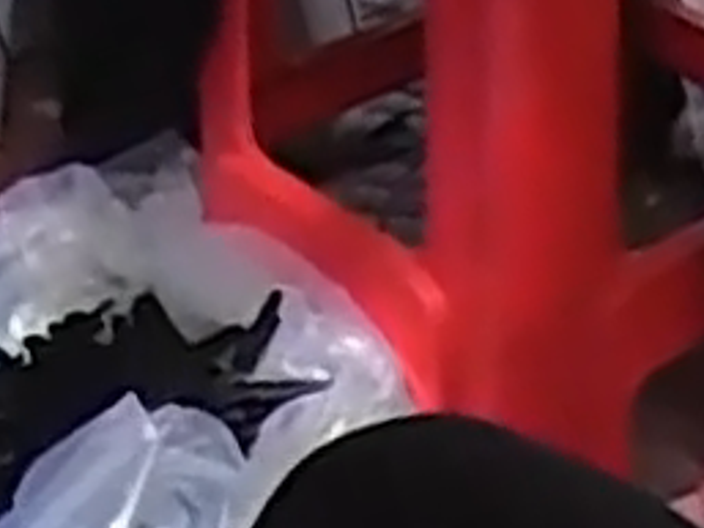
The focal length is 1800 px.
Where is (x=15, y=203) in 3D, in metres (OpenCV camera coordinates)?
(-0.254, -0.045, 1.354)

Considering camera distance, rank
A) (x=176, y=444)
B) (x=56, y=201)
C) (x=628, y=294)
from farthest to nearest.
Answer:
(x=56, y=201)
(x=628, y=294)
(x=176, y=444)

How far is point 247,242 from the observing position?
1.204 m

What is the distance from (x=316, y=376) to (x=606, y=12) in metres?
0.270

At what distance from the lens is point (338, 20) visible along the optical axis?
1721 mm

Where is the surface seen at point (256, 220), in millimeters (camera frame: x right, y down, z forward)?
(-63, -29, 1188)

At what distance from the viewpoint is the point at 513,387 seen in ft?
3.553

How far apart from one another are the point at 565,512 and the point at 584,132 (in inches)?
20.23

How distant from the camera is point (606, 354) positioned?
108.4 centimetres

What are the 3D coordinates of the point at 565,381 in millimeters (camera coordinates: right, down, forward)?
(129, 71, 1086)

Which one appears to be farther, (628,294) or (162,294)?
(162,294)

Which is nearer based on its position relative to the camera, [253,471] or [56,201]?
[253,471]

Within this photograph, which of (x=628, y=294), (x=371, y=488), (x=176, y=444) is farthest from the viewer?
(x=628, y=294)

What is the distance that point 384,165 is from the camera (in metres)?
1.543

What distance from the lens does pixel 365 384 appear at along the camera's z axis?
1.032 m

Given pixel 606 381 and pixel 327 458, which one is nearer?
pixel 327 458

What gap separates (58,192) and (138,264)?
4.47 inches

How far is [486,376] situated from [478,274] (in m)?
0.073

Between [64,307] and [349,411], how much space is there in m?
0.326

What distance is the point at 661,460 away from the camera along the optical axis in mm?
1107

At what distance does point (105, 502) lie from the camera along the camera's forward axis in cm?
90.2

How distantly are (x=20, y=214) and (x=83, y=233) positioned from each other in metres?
0.060

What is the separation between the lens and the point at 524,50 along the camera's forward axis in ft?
3.089
